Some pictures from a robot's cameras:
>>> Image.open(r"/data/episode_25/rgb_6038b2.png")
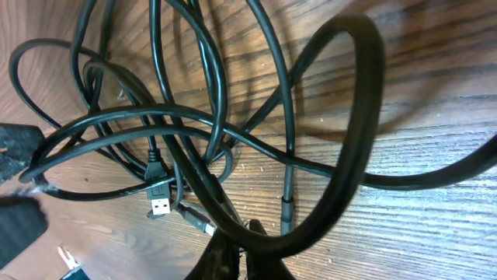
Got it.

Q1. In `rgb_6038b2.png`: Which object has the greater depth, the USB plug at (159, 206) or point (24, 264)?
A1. Point (24, 264) is deeper.

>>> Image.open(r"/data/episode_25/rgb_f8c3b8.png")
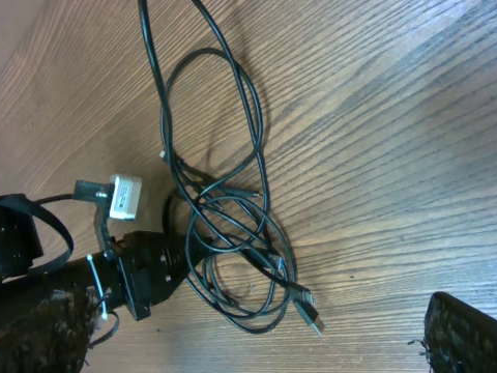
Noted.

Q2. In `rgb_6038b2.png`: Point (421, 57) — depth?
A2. Its depth is about 82mm.

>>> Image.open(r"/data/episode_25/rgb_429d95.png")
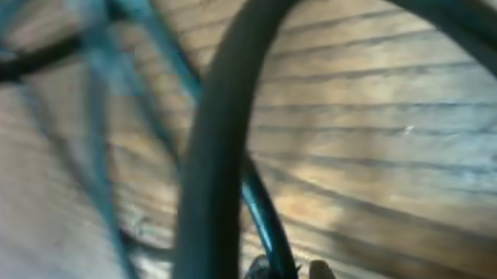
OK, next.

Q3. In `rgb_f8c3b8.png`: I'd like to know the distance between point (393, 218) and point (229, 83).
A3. It comes to 189mm.

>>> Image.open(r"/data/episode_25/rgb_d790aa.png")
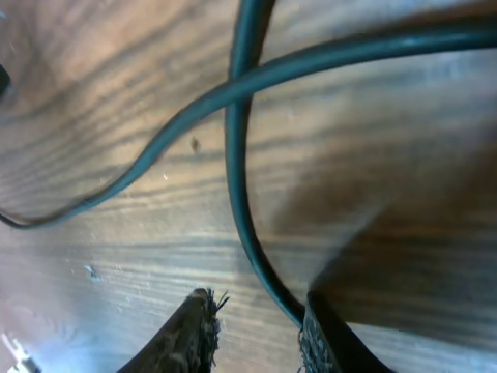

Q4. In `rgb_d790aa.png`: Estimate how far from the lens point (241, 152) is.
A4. It's 83mm away.

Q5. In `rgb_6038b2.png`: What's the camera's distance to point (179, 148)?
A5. Its depth is about 107mm.

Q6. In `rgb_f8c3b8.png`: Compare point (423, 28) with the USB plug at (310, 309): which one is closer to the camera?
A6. Should be point (423, 28).

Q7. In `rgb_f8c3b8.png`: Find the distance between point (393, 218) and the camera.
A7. Depth: 268mm.

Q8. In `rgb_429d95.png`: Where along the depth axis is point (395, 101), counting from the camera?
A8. Depth: 102mm.

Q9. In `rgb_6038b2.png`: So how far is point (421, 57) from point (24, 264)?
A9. Approximately 909mm.

